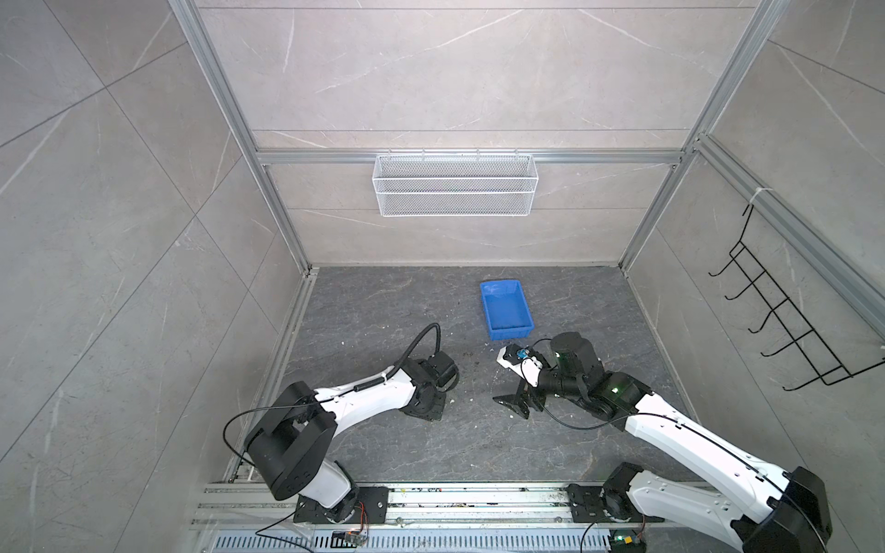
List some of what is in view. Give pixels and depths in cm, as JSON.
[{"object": "white wire mesh basket", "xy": [504, 187], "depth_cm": 90.5}, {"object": "aluminium base rail", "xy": [391, 515], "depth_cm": 73.1}]
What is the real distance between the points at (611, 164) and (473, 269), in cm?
54.0
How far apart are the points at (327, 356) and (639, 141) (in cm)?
107.6
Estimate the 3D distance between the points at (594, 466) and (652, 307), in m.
0.595
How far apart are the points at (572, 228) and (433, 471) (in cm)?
86.7
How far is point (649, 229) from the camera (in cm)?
112.0
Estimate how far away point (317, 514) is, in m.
0.737
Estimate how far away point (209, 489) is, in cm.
78.4
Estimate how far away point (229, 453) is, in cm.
45.5
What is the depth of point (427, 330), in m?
0.706
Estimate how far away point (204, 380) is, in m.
0.767
